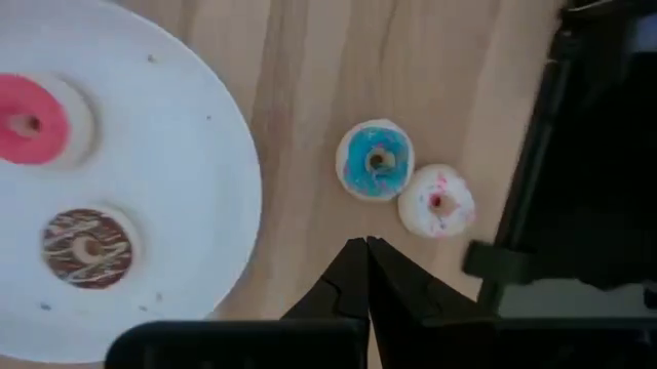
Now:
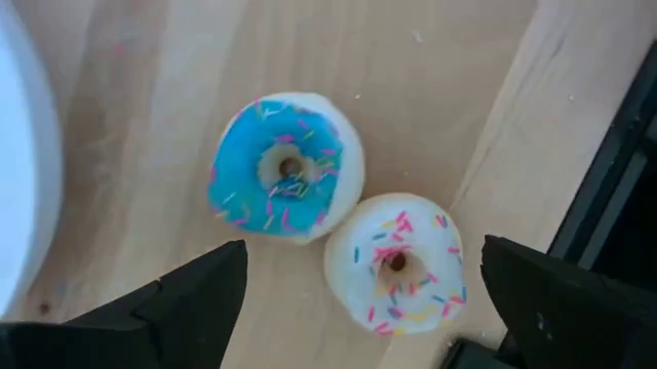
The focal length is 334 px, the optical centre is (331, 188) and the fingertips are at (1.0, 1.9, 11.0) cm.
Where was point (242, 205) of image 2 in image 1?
[364, 183]
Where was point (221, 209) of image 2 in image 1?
[353, 187]
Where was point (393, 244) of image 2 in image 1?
[438, 190]
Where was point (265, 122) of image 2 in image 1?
[369, 139]
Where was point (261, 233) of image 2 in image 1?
[373, 196]
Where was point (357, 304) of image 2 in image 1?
[424, 224]
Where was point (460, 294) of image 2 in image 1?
[473, 210]
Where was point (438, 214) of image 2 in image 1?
[454, 172]
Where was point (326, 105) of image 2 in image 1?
[392, 123]
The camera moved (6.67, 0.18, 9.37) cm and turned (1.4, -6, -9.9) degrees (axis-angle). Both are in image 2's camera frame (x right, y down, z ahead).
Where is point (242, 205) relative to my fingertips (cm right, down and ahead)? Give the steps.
In image 1: (364, 183)
Lens distortion: small
Corrected for the turn = (364, 183) rotated by (-1.4, 6, 9.9) degrees = (399, 200)
Parallax in x = 399 - 242 = 157 px
Pixels from centre = 399 - 331 = 68 px
Depth = (focal length · move right - pixels from centre · move ahead) / parallax = (334 · 6.67 - 68 · 9.37) / 157 = (2227.78 - 637.16) / 157 = 1590.62 / 157 = 10.1 cm
Right of the camera = (x - centre x) · depth / focal length = (242 - 331) · 10.1 / 334 = -2.7 cm
Down from the camera = (y - centre y) · depth / focal length = (205 - 188) · 10.1 / 334 = 0.5 cm
From the fingertips = (right, down, depth) - fingertips = (-2.7, 0.5, 10.1) - (1.0, 1.9, 11.0) = (-3.7, -1.4, -0.9) cm
Would closing now pinch that exact spot? maybe
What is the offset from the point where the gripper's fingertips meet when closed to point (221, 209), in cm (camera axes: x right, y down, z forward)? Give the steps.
In image 1: (353, 187)
Lens distortion: small
Corrected for the turn = (353, 187) rotated by (-1.4, 6, 9.9) degrees = (387, 202)
Parallax in x = 387 - 221 = 166 px
Pixels from centre = 387 - 331 = 56 px
Depth = (focal length · move right - pixels from centre · move ahead) / parallax = (334 · 6.67 - 56 · 9.37) / 166 = (2227.78 - 524.72) / 166 = 1703.06 / 166 = 10.3 cm
Right of the camera = (x - centre x) · depth / focal length = (221 - 331) · 10.3 / 334 = -3.4 cm
Down from the camera = (y - centre y) · depth / focal length = (209 - 188) · 10.3 / 334 = 0.6 cm
From the fingertips = (right, down, depth) - fingertips = (-3.4, 0.6, 10.3) - (1.0, 1.9, 11.0) = (-4.4, -1.3, -0.7) cm
Would closing now pinch that exact spot? maybe
